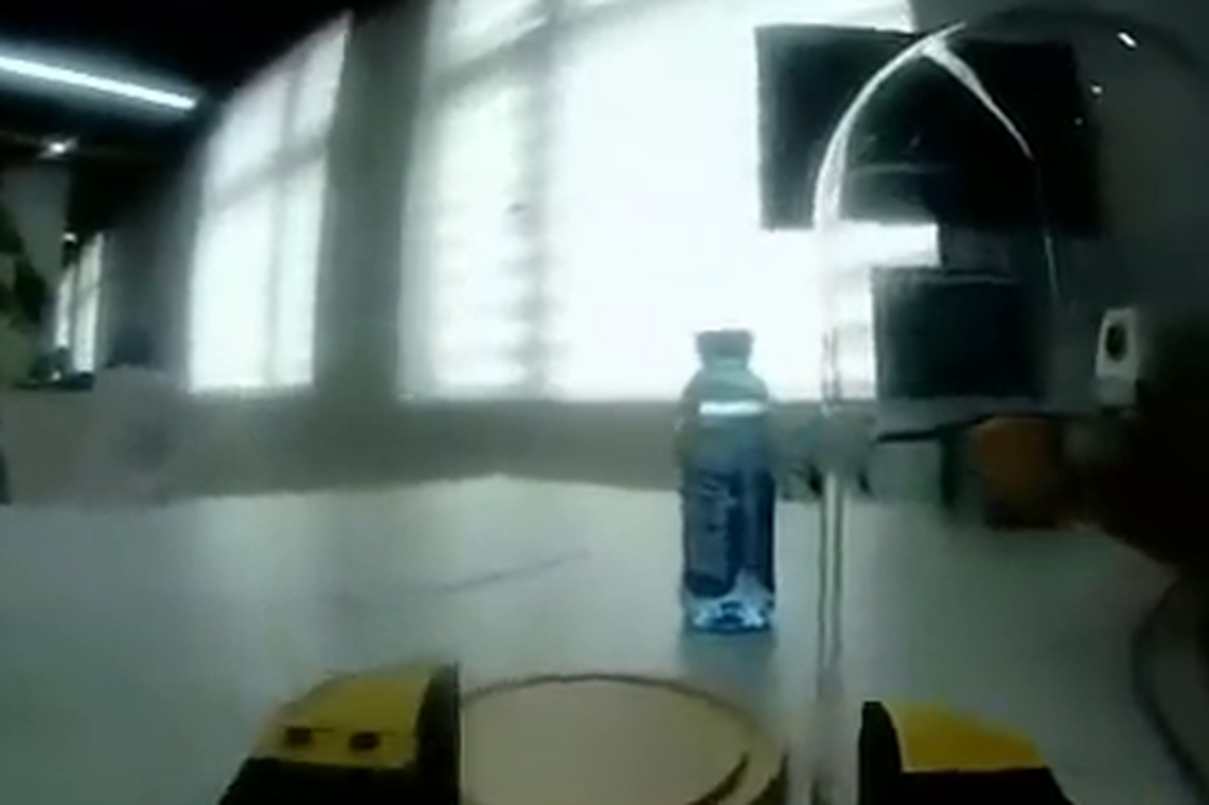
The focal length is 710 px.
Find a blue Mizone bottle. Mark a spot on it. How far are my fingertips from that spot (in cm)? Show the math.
Where the fingertips would meet: pixel (666, 660), depth ~ 12.4 cm
Blue Mizone bottle: pixel (723, 425), depth ~ 48.0 cm
Ahead = object depth - fingertip depth = 48.0 - 12.4 = 35.6 cm
Right of the fingertips ~ 3.2 cm
Down from the fingertips ~ -2.5 cm
Straight-line distance = sqrt(ahead**2 + right**2 + down**2) = sqrt(35.6**2 + 3.2**2 + (-2.5)**2) = 35.8 cm
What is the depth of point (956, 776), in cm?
8.2
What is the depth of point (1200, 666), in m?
0.311
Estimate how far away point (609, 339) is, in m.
1.949
